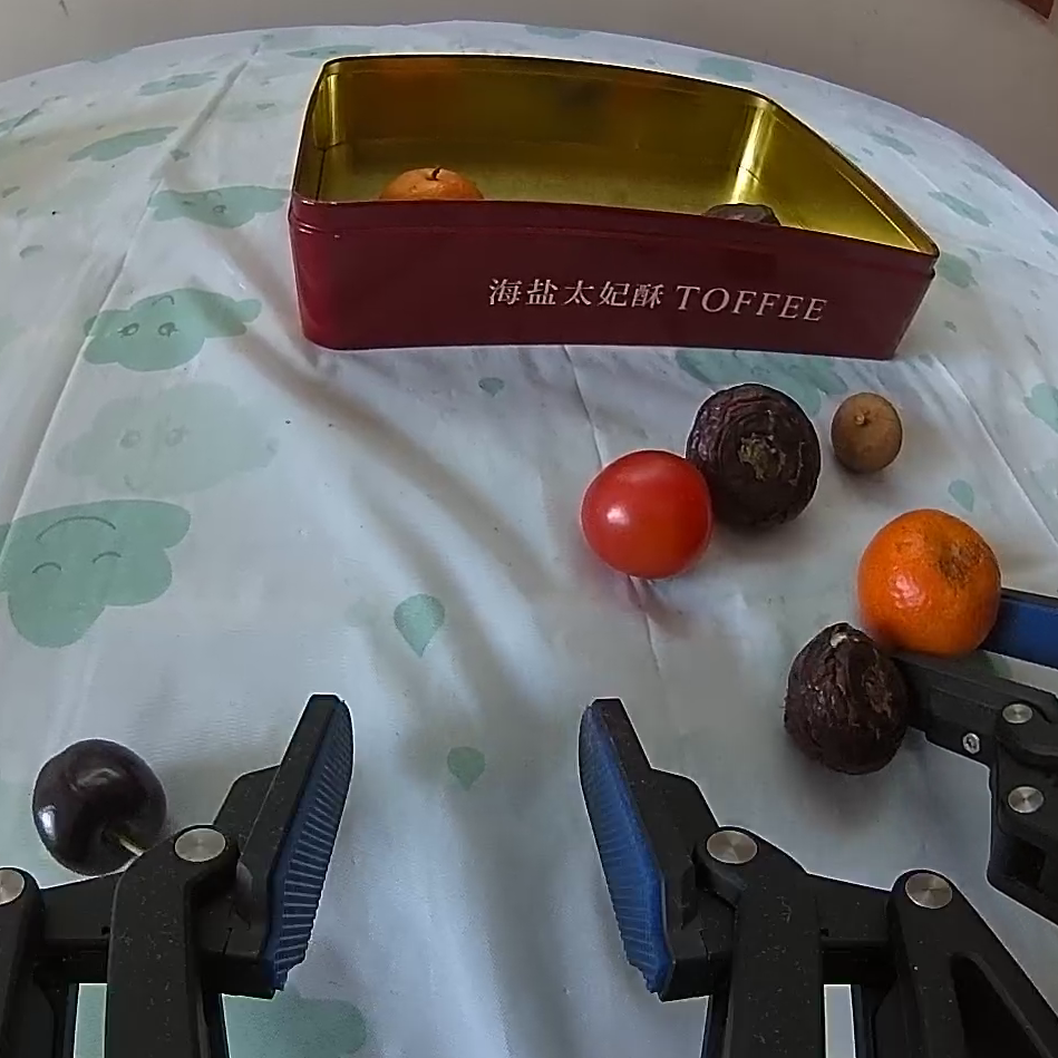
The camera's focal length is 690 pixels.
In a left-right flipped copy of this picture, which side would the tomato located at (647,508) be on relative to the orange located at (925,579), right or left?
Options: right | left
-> right
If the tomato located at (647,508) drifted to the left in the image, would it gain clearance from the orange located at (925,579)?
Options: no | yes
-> yes
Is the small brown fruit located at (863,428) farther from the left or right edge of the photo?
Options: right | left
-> left
